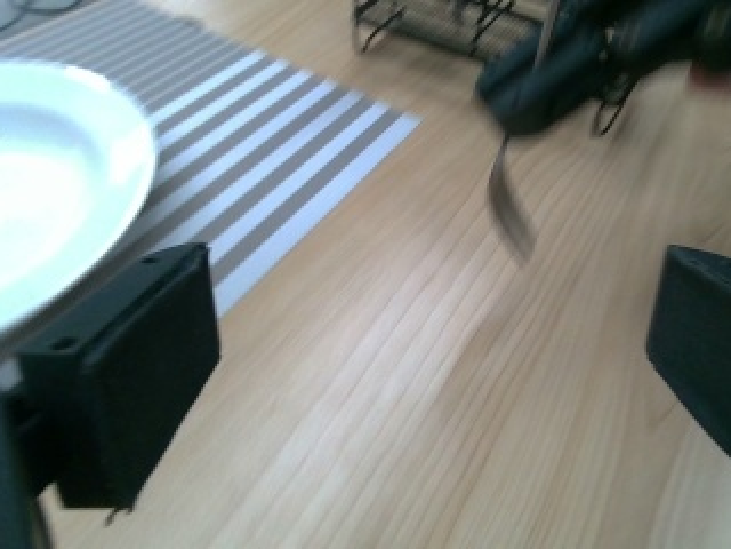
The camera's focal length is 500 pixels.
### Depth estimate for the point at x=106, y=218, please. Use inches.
About 9.3 in.

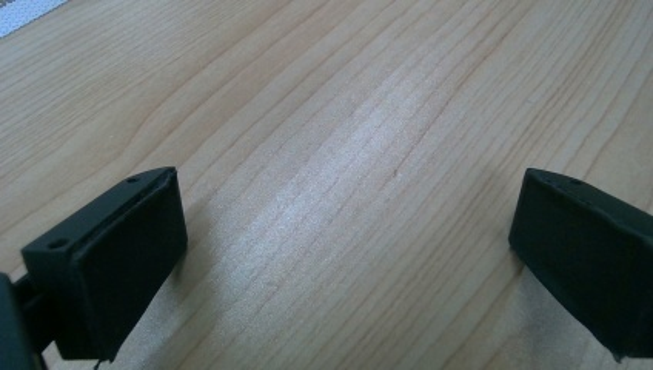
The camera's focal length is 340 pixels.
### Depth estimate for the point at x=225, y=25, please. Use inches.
About 5.0 in.

